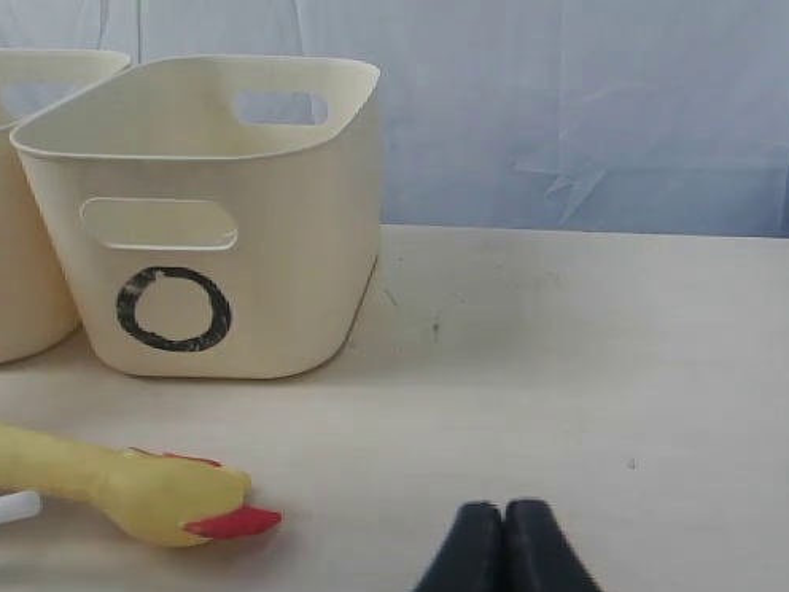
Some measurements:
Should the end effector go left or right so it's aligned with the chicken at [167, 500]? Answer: left
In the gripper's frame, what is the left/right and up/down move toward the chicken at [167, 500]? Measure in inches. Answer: left: 5.7 inches, down: 4.4 inches
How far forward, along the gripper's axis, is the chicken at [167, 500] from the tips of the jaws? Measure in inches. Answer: 8.0 inches
